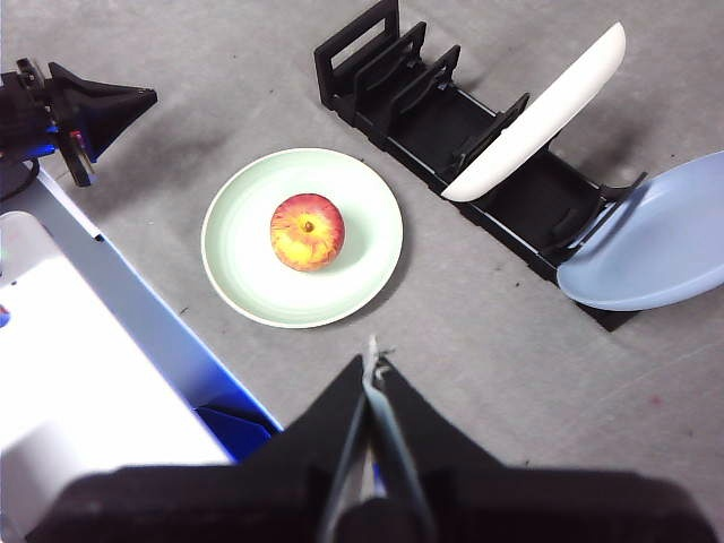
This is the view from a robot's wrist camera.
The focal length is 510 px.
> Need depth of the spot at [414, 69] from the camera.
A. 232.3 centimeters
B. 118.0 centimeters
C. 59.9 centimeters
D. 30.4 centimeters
C. 59.9 centimeters
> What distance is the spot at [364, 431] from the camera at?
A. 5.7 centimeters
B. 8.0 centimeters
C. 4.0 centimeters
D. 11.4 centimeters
D. 11.4 centimeters
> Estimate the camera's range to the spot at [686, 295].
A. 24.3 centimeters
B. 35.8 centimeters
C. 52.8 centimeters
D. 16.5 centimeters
B. 35.8 centimeters
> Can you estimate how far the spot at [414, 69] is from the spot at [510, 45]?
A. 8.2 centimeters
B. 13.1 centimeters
B. 13.1 centimeters
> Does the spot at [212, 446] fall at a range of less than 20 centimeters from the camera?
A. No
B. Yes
A. No
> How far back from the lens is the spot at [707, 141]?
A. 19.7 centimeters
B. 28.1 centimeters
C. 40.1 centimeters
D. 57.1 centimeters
D. 57.1 centimeters
